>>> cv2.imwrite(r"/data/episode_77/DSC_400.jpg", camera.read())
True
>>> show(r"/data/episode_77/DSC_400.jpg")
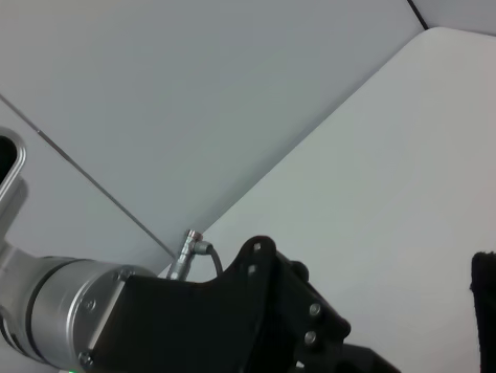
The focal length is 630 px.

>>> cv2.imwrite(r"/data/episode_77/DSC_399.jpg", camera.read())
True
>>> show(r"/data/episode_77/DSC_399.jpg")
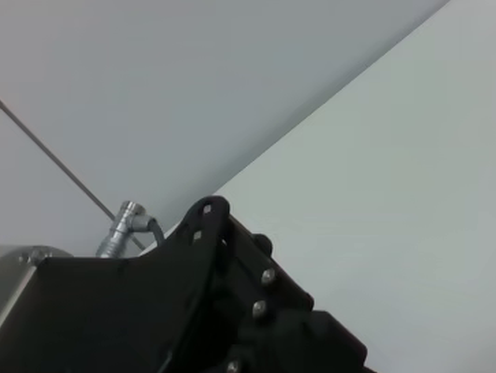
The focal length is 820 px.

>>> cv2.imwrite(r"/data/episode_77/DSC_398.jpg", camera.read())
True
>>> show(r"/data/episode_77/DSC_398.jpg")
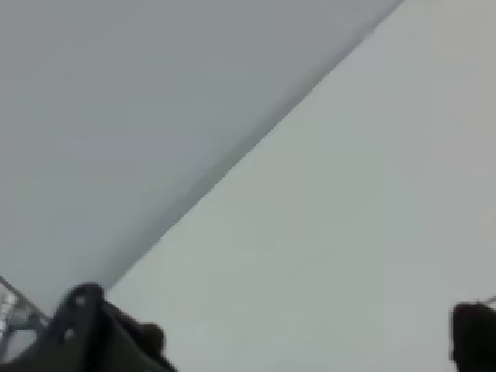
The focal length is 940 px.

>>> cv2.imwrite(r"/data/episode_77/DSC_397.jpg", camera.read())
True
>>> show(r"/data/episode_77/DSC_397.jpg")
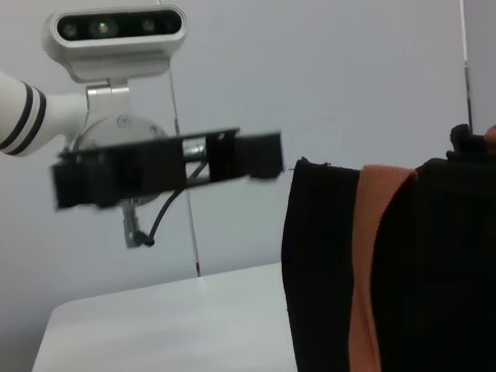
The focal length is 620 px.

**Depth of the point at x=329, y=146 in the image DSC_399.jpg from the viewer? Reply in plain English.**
It's about 67.5 centimetres away.

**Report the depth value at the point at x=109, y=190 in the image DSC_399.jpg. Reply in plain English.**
The point at x=109, y=190 in the image DSC_399.jpg sits about 71.5 centimetres away.

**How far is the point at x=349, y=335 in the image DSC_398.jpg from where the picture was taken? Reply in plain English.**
I'd say 52.7 centimetres.

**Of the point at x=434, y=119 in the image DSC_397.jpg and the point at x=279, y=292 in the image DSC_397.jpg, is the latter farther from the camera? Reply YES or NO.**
NO

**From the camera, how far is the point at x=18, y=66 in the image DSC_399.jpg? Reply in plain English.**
Roughly 64.5 centimetres.

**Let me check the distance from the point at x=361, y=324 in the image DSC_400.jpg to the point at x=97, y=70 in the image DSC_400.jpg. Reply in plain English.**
Around 35.9 centimetres, point to point.

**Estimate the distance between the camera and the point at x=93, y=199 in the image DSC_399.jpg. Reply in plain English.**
Roughly 71.5 centimetres.

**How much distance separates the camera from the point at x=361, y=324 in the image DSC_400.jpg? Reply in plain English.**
It's roughly 49.8 centimetres from the lens.

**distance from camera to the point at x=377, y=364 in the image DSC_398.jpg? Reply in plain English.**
Approximately 50.0 centimetres.

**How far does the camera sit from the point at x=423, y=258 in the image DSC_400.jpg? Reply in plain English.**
That's 50.6 centimetres.

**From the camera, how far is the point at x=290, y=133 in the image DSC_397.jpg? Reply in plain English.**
About 83.1 centimetres from the camera.

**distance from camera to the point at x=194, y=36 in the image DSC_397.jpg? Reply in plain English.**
It's 78.8 centimetres away.

